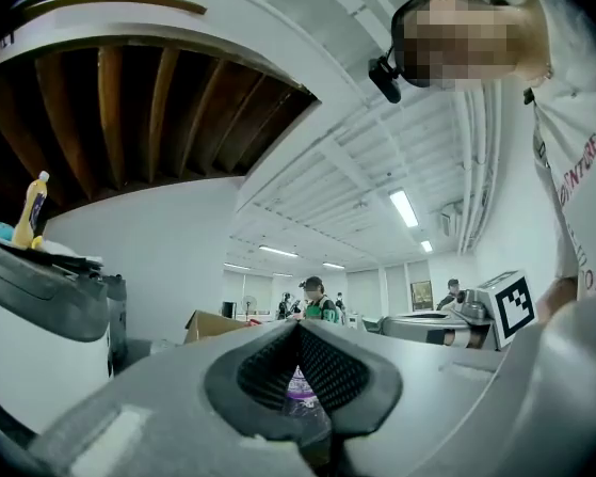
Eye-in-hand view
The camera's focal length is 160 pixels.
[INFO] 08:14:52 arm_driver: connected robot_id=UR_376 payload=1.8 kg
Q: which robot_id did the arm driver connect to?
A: The arm driver connected to UR_376.
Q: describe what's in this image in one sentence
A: A wide-angle gripper view of a white-walled workshop with dark wooden beams overhead at left, a person leaning in close at upper right with the face pixelated, and other people working in the background.
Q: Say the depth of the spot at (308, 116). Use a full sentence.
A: The spot at (308, 116) appears at a camera distance of 108cm.
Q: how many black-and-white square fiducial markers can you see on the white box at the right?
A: There is one black-and-white marker on the box.
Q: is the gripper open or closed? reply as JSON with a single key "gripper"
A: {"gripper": "open"}
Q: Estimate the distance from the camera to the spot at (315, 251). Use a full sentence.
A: The z-distance from the camera to the spot at (315, 251) is 463cm.
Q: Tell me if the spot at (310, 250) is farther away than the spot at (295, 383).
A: Yes.
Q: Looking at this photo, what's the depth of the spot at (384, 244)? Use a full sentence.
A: The camera depth at the spot at (384, 244) is 402cm.
